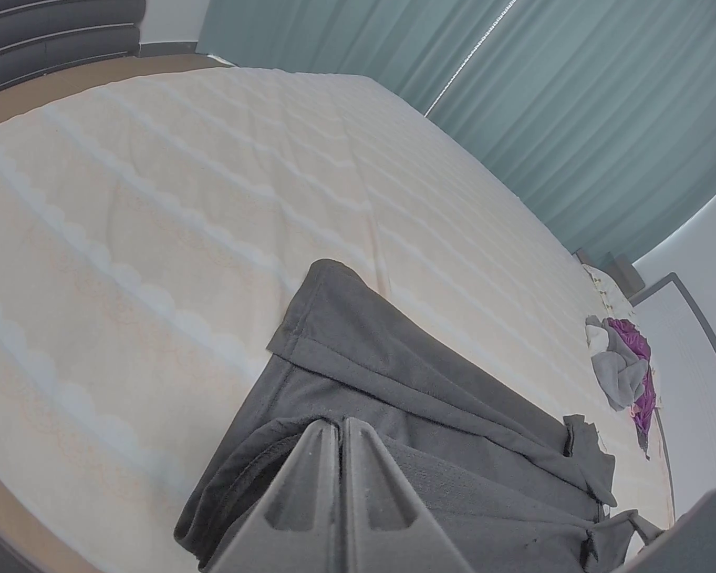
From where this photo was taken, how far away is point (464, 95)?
It's roughly 1.201 meters from the lens.
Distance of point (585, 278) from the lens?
About 1.131 meters from the camera.
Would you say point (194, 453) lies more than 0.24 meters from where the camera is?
no
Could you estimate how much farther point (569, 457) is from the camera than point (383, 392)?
Approximately 0.084 meters.
